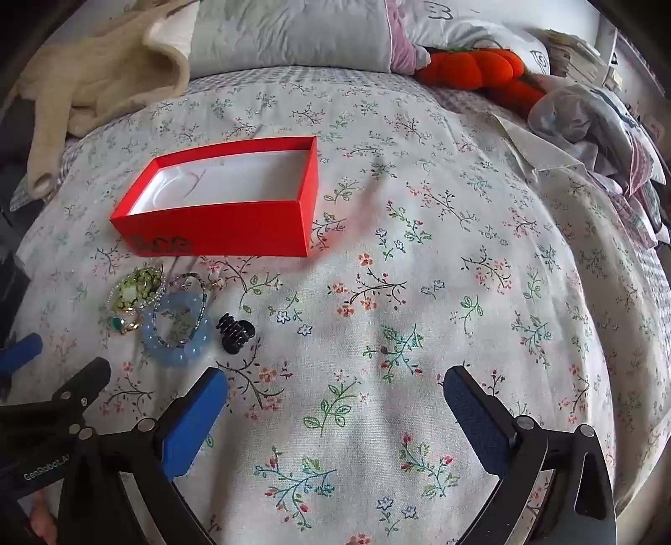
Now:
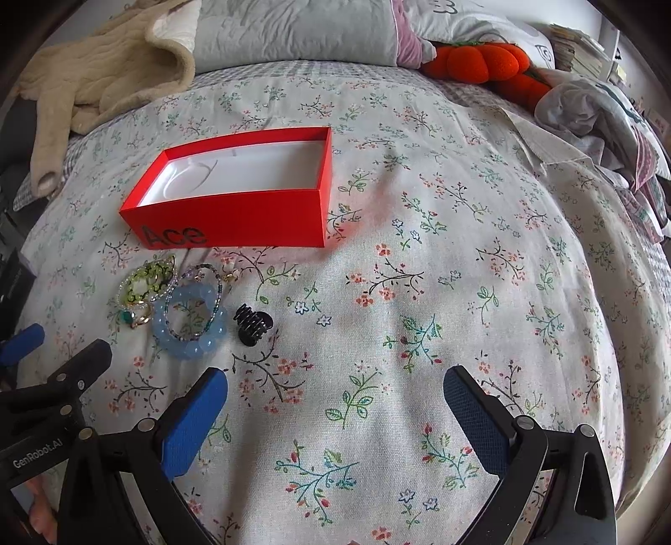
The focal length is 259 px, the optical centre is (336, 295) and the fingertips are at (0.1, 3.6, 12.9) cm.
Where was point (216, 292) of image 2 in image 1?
[200, 300]
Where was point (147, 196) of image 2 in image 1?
[137, 205]
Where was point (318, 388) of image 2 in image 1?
[297, 397]
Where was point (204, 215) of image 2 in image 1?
[191, 224]
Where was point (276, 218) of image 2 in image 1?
[259, 228]
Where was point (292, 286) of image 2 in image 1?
[274, 296]
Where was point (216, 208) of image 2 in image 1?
[202, 218]
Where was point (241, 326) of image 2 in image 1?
[224, 335]
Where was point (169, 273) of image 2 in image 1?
[158, 281]
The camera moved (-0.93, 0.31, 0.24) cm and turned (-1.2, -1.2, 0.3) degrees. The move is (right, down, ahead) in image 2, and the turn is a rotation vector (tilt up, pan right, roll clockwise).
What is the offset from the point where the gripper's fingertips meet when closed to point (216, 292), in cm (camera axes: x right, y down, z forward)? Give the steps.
Same point in image 1: (200, 300)
Lens distortion: too large to triangulate
Depth ≈ 17.2 cm
Right of the camera ≈ -8.7 cm
Down from the camera ≈ -0.2 cm
From the fingertips = (right, down, depth) − fingertips = (-8.7, -0.2, 17.2) − (0.1, 3.6, 12.9) = (-8.8, -3.8, 4.3) cm
Would closing now pinch that exact spot? no
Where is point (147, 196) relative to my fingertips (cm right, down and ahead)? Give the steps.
Same point in image 1: (137, 205)
Lens distortion: too large to triangulate
Depth ≈ 18.0 cm
Right of the camera ≈ -17.6 cm
Down from the camera ≈ -9.2 cm
From the fingertips = (right, down, depth) − fingertips = (-17.6, -9.2, 18.0) − (0.1, 3.6, 12.9) = (-17.7, -12.8, 5.1) cm
Would closing now pinch that exact spot? no
